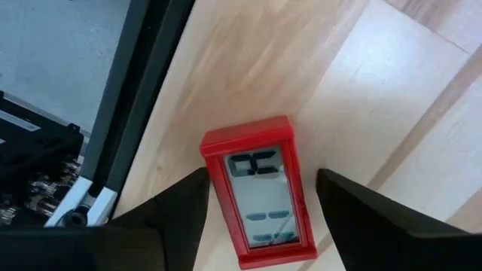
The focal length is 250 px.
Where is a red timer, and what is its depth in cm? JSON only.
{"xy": [259, 191], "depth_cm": 9.0}
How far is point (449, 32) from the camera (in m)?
0.078
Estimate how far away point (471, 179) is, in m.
0.097
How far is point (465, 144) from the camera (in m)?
0.092
